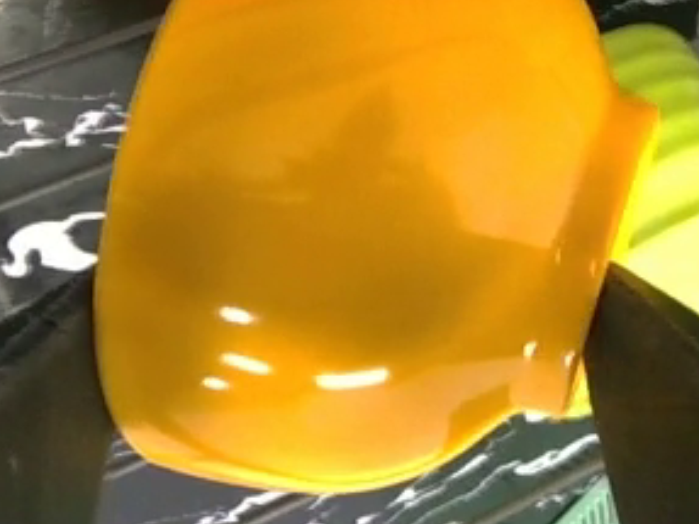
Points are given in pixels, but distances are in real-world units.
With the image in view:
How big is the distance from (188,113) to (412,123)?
0.095 ft

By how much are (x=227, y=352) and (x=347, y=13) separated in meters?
0.047

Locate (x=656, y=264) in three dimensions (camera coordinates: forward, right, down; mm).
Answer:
(195, 63, 0)

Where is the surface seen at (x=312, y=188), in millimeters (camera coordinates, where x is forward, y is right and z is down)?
(122, -5, -9)

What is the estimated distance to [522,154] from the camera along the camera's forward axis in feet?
0.419

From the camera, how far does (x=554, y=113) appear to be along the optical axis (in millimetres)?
130

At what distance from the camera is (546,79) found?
0.130 meters

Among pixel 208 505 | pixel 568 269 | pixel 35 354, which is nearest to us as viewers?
pixel 35 354

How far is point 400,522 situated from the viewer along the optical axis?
430 millimetres

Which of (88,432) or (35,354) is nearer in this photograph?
(35,354)

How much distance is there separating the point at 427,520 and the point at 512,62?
1.125ft

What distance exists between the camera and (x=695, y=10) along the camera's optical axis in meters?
0.282

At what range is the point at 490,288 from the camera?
0.128 metres

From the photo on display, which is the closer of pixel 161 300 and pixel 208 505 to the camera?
pixel 161 300

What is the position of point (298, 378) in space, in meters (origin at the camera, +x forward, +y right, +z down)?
(0.125, -0.007, 0.015)

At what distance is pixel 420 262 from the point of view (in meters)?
0.125

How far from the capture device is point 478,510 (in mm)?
458

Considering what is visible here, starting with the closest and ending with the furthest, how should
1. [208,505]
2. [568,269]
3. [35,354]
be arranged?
1. [35,354]
2. [568,269]
3. [208,505]

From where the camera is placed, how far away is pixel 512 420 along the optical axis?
1.344ft

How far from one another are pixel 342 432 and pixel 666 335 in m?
0.044

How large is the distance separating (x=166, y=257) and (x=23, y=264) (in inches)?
5.15

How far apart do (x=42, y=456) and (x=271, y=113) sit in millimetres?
49
